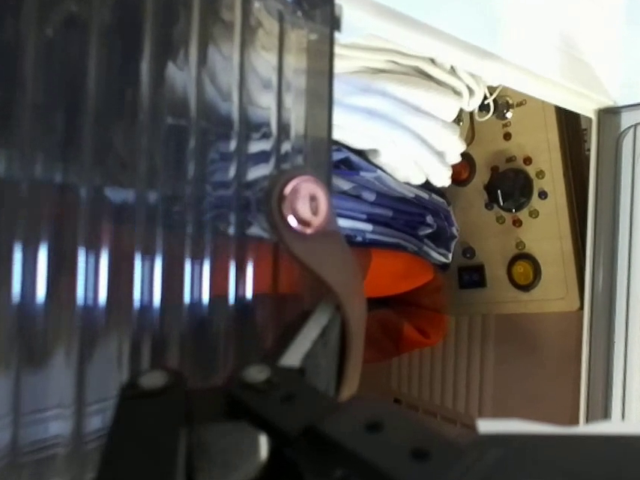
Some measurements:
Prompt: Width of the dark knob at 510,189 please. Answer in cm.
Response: It's about 3.0 centimeters across.

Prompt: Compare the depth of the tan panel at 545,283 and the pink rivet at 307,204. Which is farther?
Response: The tan panel is deeper.

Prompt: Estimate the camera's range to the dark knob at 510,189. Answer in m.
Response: Depth: 0.341 meters.

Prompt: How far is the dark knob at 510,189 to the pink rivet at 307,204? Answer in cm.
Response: About 20.3 centimeters.

